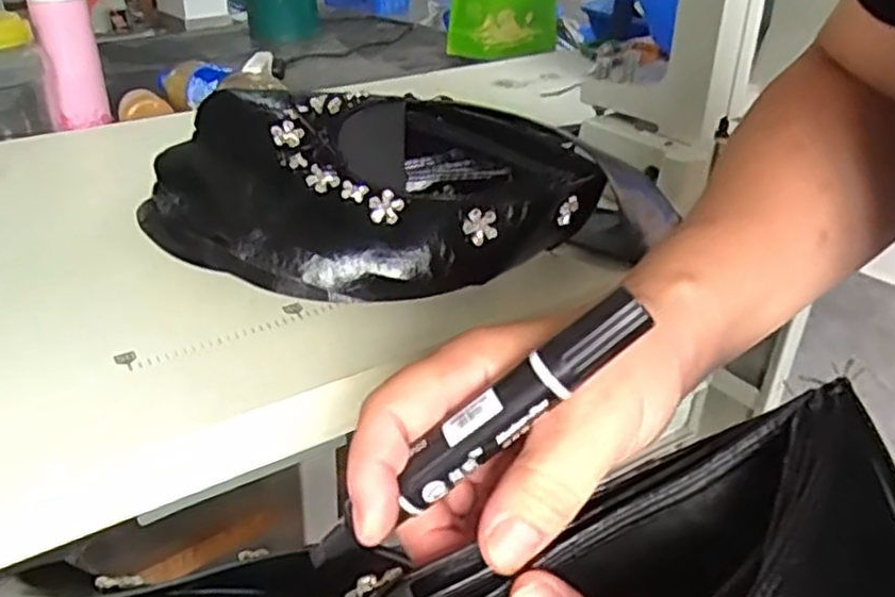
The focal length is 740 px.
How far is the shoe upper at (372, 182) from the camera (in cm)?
48.3
